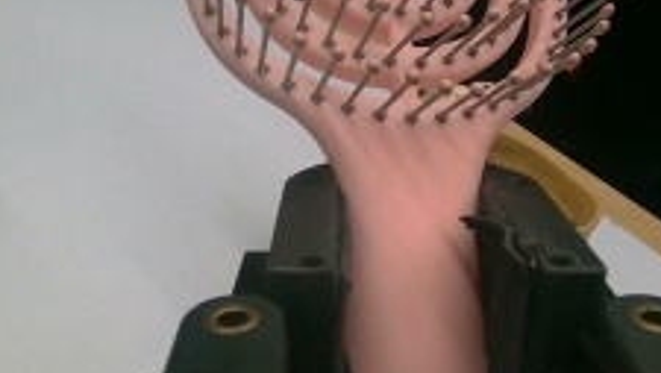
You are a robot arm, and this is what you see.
(1) Tell me how much more distant the surface at (124, 45) is than the surface at (445, 295). (Unit: cm)
Solution: 34.2 centimetres.
(2) Could you estimate how much farther the surface at (224, 183) is from the camera than the surface at (486, 339)? (Unit: cm)
Solution: 25.0 centimetres.
(3) Report the point-to-point distance between the surface at (224, 183) and the surface at (54, 83). (Unit: cm)
Solution: 11.8 centimetres.
(4) how far the surface at (486, 339) from the surface at (594, 318)
(Unit: cm)
Solution: 1.6 centimetres.
(5) Which of these is closer to the viewer: the surface at (54, 83) or the surface at (609, 92)?
Solution: The surface at (54, 83).
(6) What's the distance to the surface at (594, 318) from the camera position? (Unit: cm)
Solution: 6.9 centimetres.
